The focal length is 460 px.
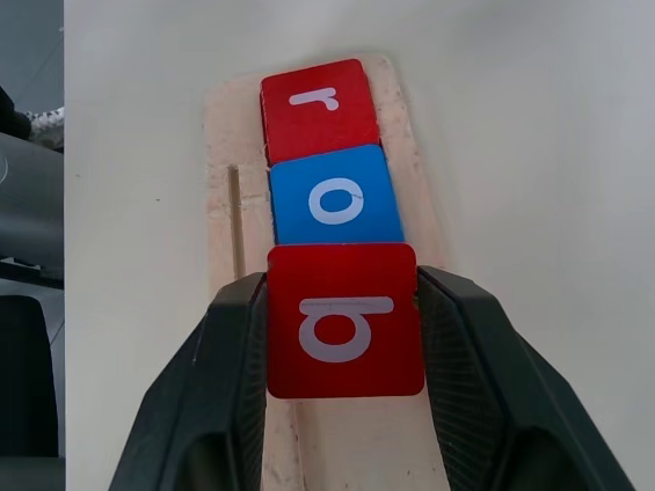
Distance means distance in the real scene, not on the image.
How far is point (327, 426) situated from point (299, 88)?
0.097 m

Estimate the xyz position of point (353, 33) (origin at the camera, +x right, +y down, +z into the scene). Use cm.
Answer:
(0.9, -7.6, 16.2)

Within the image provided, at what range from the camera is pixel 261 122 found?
147mm

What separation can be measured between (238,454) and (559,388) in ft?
0.146

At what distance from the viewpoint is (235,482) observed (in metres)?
0.062

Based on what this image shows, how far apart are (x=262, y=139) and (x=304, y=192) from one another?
0.102ft

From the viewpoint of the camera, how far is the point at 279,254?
9.9cm

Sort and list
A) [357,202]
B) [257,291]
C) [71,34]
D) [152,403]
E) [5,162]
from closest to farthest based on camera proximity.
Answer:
1. [152,403]
2. [257,291]
3. [357,202]
4. [71,34]
5. [5,162]

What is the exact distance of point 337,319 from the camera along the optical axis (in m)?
0.095

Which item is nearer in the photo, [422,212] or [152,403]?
[152,403]

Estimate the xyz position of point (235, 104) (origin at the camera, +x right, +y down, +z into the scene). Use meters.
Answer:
(-0.031, -0.047, 0.153)

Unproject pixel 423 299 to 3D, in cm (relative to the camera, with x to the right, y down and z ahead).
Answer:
(1.9, 1.1, 9.3)

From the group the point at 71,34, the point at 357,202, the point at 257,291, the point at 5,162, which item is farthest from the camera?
the point at 5,162

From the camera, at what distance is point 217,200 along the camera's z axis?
0.139 meters

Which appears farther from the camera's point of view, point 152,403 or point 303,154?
point 303,154

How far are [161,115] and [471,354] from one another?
0.455 ft

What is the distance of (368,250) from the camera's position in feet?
0.323

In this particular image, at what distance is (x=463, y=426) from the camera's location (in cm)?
7.0

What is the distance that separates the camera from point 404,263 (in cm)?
9.8

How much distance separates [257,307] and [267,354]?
16 millimetres

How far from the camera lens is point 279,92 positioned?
14.0 centimetres

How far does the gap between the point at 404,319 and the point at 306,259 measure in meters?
0.024
